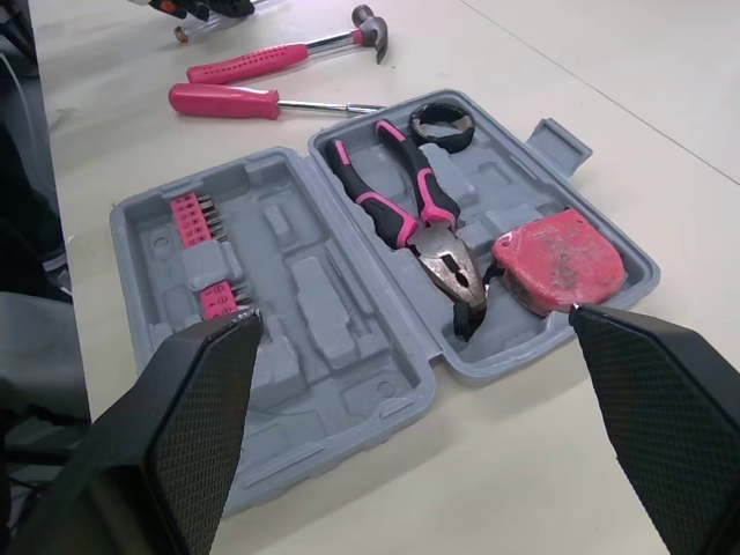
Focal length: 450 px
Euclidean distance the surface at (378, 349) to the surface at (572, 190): 147 millimetres
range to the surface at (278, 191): 291 millimetres
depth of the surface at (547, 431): 206 millimetres
